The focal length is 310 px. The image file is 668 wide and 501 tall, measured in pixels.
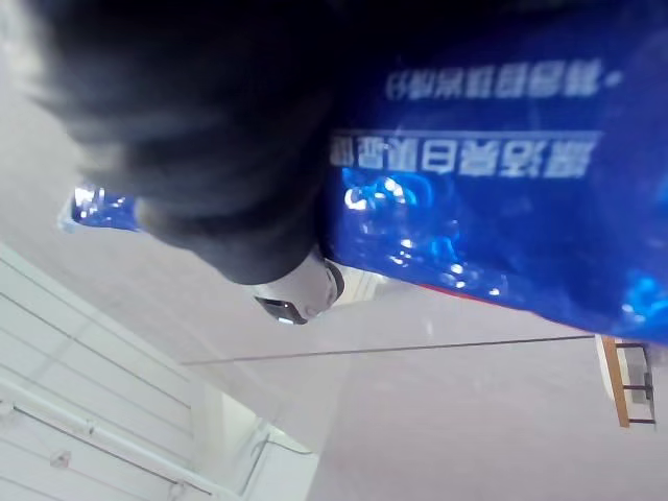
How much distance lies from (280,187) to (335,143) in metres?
0.028

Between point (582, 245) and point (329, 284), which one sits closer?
point (582, 245)

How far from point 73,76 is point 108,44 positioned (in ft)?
0.047

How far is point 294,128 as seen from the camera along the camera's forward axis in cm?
9.7

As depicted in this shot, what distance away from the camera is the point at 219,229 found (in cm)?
11.6

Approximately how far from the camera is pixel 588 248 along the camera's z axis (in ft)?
0.313

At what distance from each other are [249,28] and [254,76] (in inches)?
0.42

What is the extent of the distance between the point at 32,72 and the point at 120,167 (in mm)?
30

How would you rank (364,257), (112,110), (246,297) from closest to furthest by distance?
1. (112,110)
2. (364,257)
3. (246,297)

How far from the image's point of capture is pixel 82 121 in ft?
0.302

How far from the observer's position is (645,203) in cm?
9.4

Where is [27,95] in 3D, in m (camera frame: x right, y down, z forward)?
(-0.081, -0.046, 0.086)

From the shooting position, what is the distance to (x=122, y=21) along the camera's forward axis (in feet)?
0.234

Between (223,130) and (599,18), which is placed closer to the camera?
(599,18)

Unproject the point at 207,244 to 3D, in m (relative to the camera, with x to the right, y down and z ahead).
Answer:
(-0.045, -0.007, 0.123)

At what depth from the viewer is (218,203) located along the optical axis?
4.24 inches

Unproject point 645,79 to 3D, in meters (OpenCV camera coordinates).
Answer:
(0.080, -0.046, 0.077)

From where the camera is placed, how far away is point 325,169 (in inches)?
4.46

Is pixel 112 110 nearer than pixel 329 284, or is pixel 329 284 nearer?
pixel 112 110

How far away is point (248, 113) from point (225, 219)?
0.124 ft

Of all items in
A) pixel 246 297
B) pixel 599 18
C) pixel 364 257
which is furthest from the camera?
pixel 246 297

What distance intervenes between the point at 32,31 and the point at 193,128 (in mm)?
38

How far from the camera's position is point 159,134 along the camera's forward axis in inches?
3.62
